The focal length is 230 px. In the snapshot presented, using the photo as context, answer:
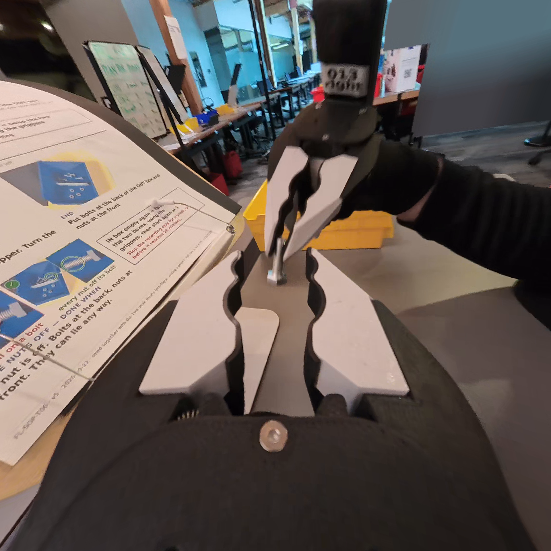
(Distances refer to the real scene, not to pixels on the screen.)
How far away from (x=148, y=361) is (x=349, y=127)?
0.222m

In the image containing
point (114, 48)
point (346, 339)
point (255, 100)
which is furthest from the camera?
point (255, 100)

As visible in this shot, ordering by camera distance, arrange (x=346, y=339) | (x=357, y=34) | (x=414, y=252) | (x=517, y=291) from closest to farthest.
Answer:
(x=346, y=339) < (x=357, y=34) < (x=517, y=291) < (x=414, y=252)

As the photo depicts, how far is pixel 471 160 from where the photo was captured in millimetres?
2266

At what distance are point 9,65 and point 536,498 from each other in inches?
335.69

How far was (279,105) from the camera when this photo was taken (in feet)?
15.931

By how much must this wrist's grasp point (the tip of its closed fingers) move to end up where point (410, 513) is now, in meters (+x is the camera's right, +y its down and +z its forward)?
(0.023, 0.056, -0.112)

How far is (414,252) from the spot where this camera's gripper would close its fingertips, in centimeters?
39.7

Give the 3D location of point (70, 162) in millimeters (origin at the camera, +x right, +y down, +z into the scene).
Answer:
(-210, -115, 236)

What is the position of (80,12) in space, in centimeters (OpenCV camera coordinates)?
(-397.3, -536.5, 471.0)

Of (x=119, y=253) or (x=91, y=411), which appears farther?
(x=119, y=253)

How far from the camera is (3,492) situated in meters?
0.125

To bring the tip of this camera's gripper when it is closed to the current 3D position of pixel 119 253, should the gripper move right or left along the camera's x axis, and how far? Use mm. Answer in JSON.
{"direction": "left", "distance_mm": 147}

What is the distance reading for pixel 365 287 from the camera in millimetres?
405

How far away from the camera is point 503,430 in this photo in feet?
0.753

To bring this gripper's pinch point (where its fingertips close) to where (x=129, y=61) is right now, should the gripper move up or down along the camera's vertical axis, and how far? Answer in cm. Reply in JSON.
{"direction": "up", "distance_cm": 86.5}

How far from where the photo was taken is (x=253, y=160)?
12.827ft

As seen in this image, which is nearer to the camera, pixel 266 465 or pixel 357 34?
pixel 266 465

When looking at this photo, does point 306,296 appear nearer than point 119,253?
No

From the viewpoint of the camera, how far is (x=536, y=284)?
1.004 ft

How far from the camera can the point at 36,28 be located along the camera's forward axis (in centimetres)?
491.8

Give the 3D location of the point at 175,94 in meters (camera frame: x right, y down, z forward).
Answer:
(-0.565, -1.021, 1.306)

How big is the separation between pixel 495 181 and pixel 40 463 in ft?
1.500

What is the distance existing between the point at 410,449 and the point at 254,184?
126.85 inches

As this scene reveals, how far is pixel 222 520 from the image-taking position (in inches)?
1.53

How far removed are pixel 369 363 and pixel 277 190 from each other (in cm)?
15.8

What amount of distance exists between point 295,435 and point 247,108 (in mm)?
4008
